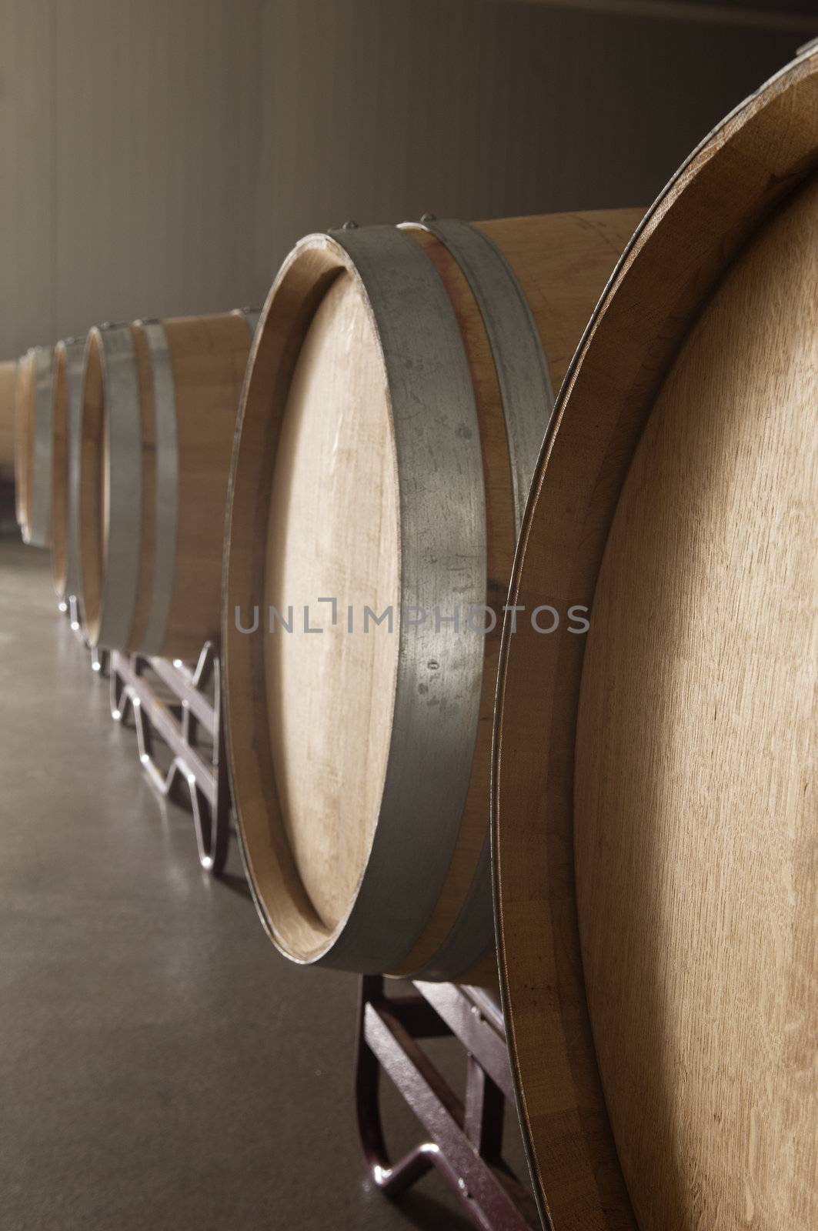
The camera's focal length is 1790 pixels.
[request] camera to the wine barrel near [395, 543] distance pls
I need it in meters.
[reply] 1.40 metres
